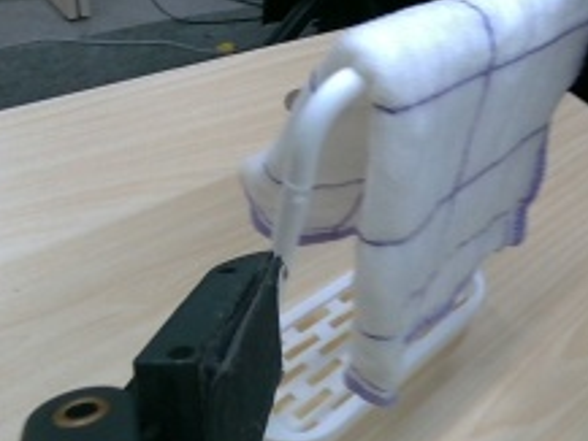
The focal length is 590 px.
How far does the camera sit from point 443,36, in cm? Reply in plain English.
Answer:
Roughly 15.0 cm from the viewpoint.
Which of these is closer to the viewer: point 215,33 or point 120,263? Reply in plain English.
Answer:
Point 120,263 is nearer.
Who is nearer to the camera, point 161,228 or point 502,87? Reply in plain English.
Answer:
point 502,87
